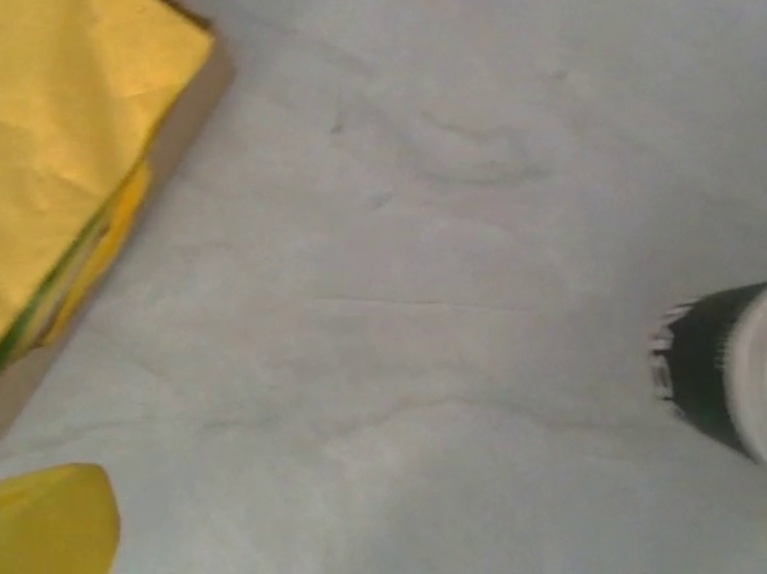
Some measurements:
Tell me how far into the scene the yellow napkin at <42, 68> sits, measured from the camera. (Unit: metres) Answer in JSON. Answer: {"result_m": 0.251}
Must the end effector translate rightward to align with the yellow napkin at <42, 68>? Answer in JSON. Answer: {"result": false}
